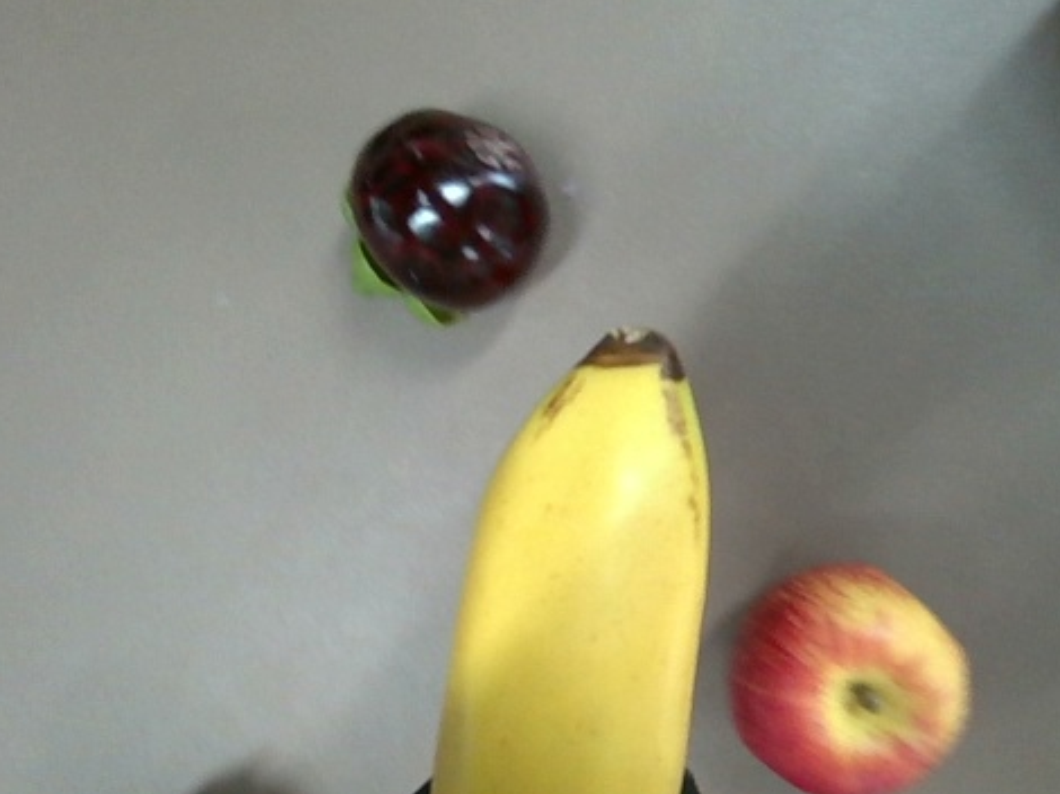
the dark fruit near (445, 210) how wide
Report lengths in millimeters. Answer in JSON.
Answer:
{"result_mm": 59}
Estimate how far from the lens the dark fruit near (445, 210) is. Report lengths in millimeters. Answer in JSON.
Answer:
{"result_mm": 253}
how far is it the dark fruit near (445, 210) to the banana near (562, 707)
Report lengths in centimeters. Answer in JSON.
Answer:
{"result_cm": 18.0}
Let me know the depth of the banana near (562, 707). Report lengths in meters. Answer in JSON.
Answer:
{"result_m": 0.120}
